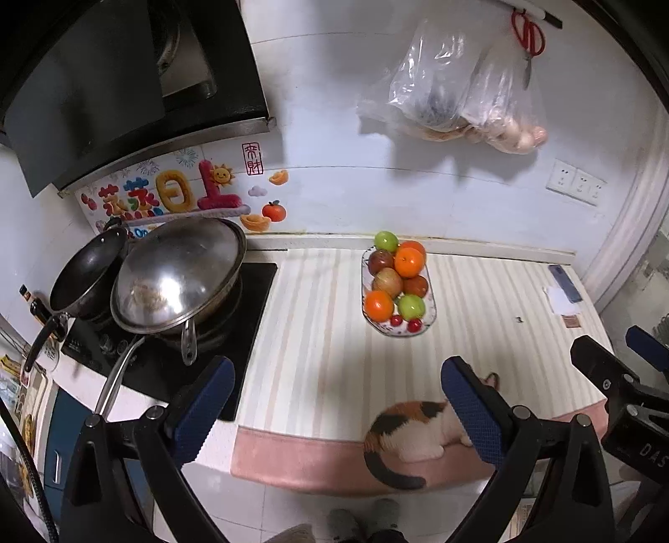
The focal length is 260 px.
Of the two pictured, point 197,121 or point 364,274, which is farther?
point 364,274

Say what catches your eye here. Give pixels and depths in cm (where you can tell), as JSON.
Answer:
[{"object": "lidded wok", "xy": [180, 272], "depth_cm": 39.3}, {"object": "black pan", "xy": [87, 272]}, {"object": "stove", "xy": [167, 359], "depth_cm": 46.2}, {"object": "oval glass dish", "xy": [430, 318]}]

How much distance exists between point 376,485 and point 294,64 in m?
0.752

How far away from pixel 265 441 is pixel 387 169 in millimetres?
593

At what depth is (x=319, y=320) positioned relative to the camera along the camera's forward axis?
53.8 centimetres

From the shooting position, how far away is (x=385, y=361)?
468 mm

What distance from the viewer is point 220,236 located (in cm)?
48.4

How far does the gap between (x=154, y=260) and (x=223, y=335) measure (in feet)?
0.708

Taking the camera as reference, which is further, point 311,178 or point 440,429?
point 311,178

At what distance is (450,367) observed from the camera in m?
0.101

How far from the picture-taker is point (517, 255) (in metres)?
0.637

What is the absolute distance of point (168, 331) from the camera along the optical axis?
35.9 centimetres

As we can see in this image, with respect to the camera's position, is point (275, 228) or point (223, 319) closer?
point (223, 319)

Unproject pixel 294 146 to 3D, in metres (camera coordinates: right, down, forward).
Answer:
(-0.087, -0.294, 0.493)

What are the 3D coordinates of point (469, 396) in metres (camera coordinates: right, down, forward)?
(0.052, 0.044, 0.082)

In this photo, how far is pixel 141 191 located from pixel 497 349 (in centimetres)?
102.1

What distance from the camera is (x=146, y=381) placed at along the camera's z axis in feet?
1.373

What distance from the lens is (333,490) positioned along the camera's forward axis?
12.24 inches
